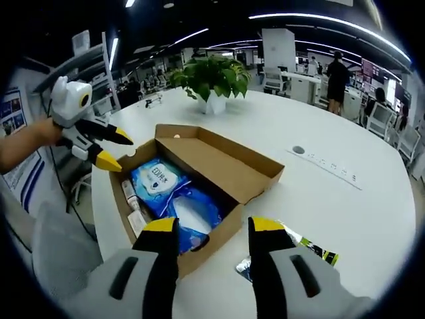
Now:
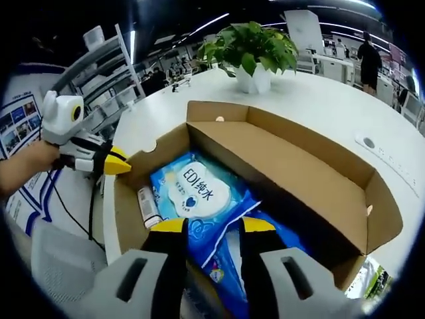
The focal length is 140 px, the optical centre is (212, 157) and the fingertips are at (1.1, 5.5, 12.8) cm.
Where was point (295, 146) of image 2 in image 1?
[226, 154]
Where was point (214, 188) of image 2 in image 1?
[168, 177]
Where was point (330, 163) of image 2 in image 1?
[251, 166]
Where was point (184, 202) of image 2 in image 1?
[151, 185]
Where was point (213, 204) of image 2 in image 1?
[167, 185]
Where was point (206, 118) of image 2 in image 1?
[168, 135]
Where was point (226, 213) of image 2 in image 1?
[173, 188]
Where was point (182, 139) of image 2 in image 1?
[152, 149]
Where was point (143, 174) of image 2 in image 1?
[126, 171]
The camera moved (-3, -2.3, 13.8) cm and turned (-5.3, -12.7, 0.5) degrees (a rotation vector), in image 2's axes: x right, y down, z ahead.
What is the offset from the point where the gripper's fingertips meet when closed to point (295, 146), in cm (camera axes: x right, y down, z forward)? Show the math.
Same point in image 1: (226, 154)
Lens distortion: too large to triangulate
Depth by eye ≈ 21.7 cm
Right of the camera ≈ 14.6 cm
Down from the camera ≈ -1.9 cm
From the fingertips = (right, down, depth) − fingertips = (14.6, -1.9, 21.7) − (1.1, 5.5, 12.8) = (13.5, -7.4, 8.9) cm
Between the fingers? no
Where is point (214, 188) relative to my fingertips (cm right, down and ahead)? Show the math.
Same point in image 1: (168, 177)
Lens distortion: small
Without the rotation = (168, 177) rotated by (5.3, 12.7, -0.5) degrees = (201, 164)
Disparity in y = 164 − 188 = -24 px
Pixels from centre = 164 − 157 = 7 px
Depth = (focal length × move down − pixels from centre × move ahead) ÷ disparity = (140 × (-2.3) − 7 × 13.8) ÷ (-24) = (-322 − 96.6) ÷ (-24) = -418.6 ÷ (-24) = 17.4 cm
Right of the camera = (x − centre x) × depth ÷ focal length = (214 − 212) × 17.4 ÷ 140 = 0.2 cm
Down from the camera = (y − centre y) × depth ÷ focal length = (188 − 157) × 17.4 ÷ 140 = 3.9 cm
From the fingertips = (right, down, depth) − fingertips = (0.2, 3.9, 17.4) − (1.1, 5.5, 12.8) = (-0.9, -1.6, 4.6) cm
Between the fingers? no
